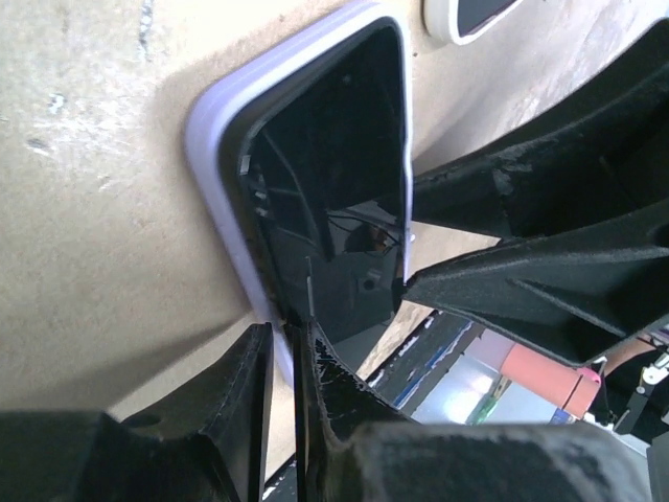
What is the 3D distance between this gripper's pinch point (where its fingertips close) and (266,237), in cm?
4.2

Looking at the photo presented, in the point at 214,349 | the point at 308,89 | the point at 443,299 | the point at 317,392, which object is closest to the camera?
the point at 317,392

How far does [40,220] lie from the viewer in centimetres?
8.6

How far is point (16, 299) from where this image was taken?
8.8 cm

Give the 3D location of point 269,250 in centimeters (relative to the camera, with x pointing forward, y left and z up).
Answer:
(12.1, 1.8, 0.0)

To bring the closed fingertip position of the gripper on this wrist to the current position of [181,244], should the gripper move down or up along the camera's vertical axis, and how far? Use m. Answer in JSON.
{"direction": "up", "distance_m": 0.028}

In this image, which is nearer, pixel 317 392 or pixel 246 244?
pixel 317 392

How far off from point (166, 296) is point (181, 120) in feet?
0.158

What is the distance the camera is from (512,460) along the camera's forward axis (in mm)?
32

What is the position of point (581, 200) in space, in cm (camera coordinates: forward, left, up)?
(19.7, -10.5, 2.2)

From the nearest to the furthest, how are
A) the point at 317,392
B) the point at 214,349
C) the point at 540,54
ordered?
the point at 317,392
the point at 214,349
the point at 540,54

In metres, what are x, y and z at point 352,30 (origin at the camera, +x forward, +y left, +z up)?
(0.119, -0.005, 0.058)

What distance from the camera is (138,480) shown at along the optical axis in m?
0.040

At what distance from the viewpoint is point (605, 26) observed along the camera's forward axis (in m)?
0.360

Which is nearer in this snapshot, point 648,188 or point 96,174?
point 96,174

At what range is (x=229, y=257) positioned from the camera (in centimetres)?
13.5

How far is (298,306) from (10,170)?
0.284ft

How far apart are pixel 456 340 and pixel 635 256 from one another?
27.3cm

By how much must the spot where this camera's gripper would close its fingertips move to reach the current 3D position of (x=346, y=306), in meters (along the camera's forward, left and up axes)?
(0.024, -0.021, 0.005)

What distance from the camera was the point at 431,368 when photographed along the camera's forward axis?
37.9 cm

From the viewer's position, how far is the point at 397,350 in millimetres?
310

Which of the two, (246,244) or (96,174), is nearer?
(96,174)

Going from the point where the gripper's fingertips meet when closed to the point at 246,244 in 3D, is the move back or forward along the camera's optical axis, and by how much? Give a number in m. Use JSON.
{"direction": "back", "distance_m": 0.023}

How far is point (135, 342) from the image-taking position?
0.392 feet

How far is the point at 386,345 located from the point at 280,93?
211mm

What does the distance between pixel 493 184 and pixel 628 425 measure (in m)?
0.906

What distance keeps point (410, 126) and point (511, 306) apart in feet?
0.256
